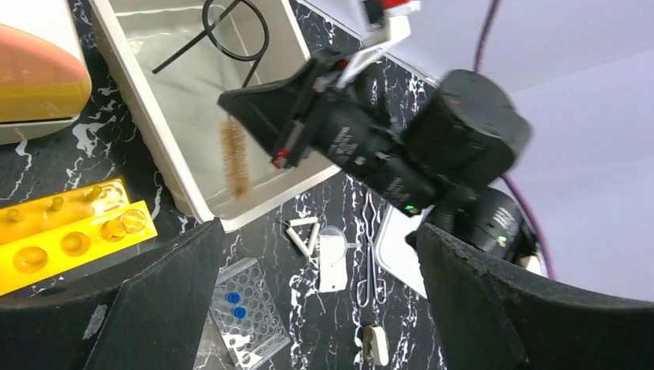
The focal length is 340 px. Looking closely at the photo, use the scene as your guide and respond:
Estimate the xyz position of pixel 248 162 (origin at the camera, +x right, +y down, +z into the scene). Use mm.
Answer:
(-117, -34, 510)

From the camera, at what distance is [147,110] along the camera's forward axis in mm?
299

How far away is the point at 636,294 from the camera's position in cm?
64.1

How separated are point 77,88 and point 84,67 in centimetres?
2.2

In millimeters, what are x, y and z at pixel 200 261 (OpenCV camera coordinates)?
(-46, 28, 123)

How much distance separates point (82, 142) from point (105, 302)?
40.2 cm

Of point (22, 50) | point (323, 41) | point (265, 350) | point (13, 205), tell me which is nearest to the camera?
point (22, 50)

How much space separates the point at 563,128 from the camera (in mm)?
805

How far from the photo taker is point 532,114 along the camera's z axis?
2.843 feet

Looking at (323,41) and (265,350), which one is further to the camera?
(323,41)

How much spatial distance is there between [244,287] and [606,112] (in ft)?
2.752

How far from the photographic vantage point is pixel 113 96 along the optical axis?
0.412 meters

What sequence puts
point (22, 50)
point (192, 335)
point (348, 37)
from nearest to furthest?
point (192, 335) < point (22, 50) < point (348, 37)

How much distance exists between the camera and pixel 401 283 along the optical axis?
693 mm

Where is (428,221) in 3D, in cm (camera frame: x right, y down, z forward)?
(7.6, 2.8, 25.6)

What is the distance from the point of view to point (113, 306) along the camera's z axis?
0.072 meters

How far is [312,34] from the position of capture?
2.077 feet

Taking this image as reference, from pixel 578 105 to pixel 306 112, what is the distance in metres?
0.808

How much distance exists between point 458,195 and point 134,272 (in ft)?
0.709

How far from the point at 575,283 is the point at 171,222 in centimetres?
79.6

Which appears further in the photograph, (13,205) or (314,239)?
(314,239)

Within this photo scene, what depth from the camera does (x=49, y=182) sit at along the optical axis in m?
0.363

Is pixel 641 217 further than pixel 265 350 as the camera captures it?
Yes
